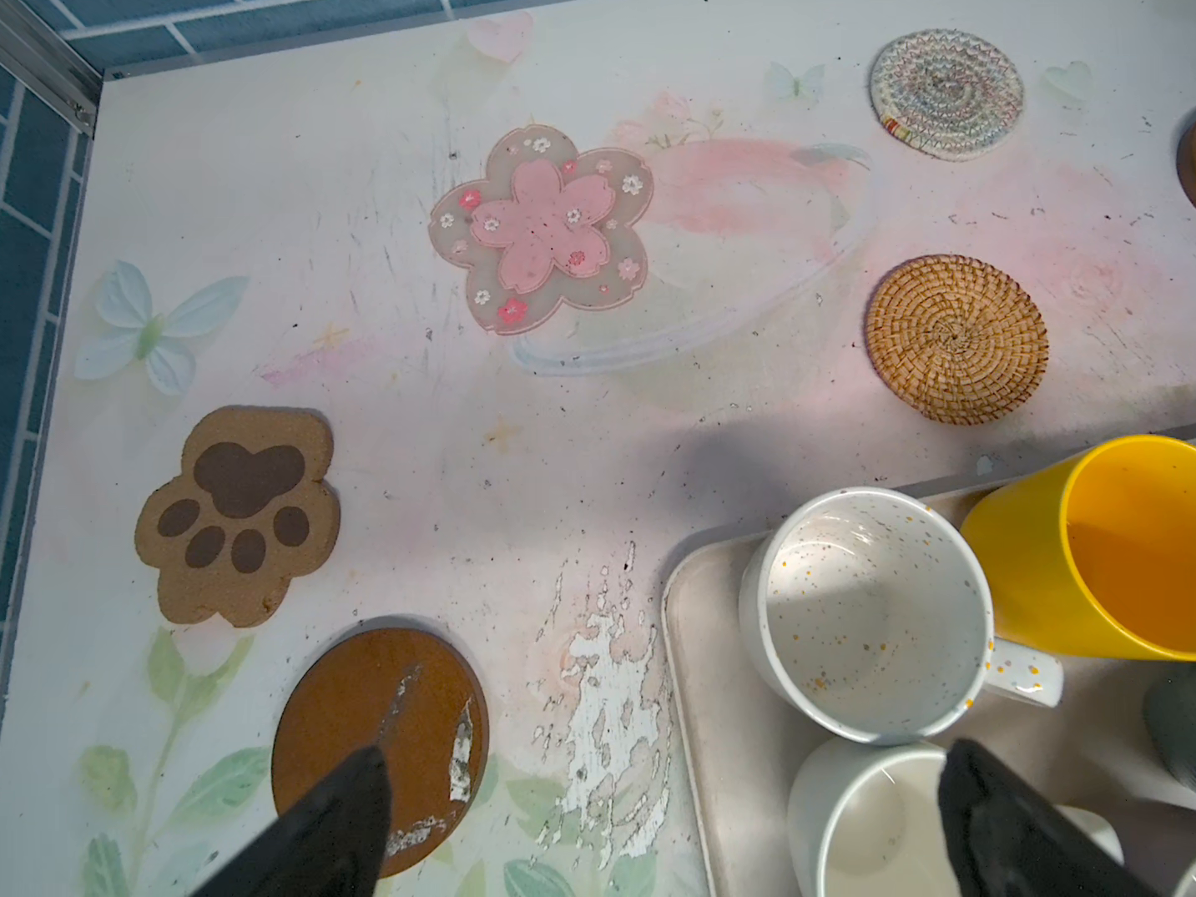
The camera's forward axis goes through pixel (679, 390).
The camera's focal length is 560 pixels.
[request] Output the position of the scraped brown disc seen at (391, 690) relative to the camera: x, y, z in cm, axes x right, y down, z forward.
[reply] (-14.4, 12.9, 29.3)
